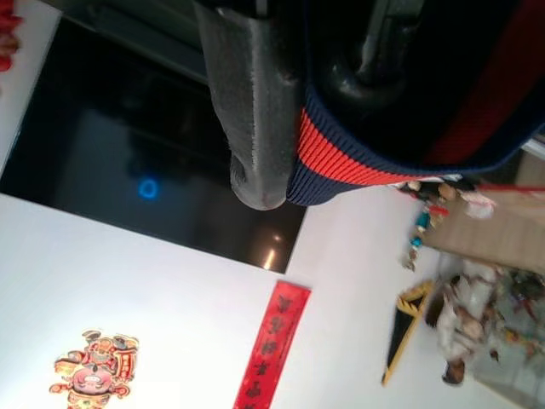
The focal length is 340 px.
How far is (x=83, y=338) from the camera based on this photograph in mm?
1318

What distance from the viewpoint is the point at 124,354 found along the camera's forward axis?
54.02 inches

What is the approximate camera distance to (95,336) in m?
1.332

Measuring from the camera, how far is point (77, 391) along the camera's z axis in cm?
132.7

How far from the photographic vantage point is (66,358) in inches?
51.41

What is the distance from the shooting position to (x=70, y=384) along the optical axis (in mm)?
1316

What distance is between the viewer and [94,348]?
133.4 centimetres
